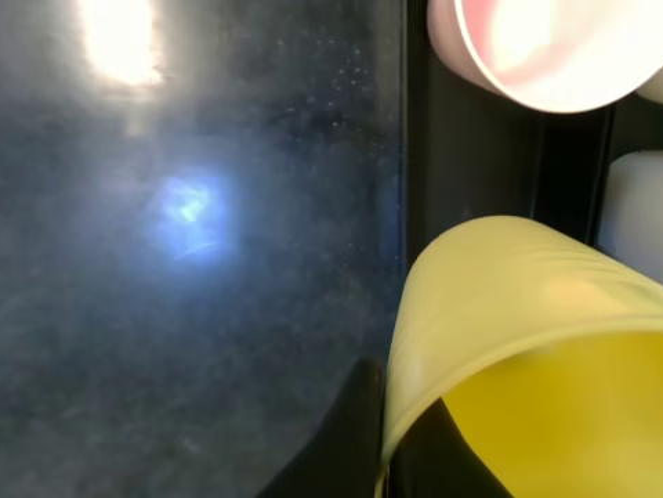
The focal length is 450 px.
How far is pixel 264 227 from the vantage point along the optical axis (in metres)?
0.23

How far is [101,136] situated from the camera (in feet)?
0.69

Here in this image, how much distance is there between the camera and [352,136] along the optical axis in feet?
0.72

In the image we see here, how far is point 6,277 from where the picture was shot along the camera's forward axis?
0.23m

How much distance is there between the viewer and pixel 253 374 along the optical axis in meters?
0.26

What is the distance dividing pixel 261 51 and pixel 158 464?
0.780 feet

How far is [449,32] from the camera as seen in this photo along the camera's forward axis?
0.14 metres

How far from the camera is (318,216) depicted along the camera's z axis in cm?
23.1

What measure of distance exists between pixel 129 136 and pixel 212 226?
0.06 m

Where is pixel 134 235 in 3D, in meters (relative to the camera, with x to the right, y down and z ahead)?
(-0.096, -0.006, 0.227)

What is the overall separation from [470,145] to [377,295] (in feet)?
0.30

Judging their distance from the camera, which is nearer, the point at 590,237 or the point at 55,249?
the point at 590,237

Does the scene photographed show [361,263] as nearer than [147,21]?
No

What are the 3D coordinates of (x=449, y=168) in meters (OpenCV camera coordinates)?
(0.061, -0.041, 0.225)

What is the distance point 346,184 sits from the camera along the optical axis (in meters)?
0.23

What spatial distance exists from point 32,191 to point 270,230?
110 millimetres

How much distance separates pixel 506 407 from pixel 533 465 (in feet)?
0.05

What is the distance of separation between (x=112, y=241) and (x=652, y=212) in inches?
9.65

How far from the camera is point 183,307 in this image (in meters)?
0.24

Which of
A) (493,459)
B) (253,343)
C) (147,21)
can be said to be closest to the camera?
(493,459)

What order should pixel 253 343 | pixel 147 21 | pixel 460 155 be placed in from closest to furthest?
pixel 147 21, pixel 460 155, pixel 253 343

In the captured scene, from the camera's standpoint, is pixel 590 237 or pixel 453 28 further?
pixel 590 237

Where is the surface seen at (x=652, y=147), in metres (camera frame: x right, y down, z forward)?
(0.159, -0.050, 0.210)
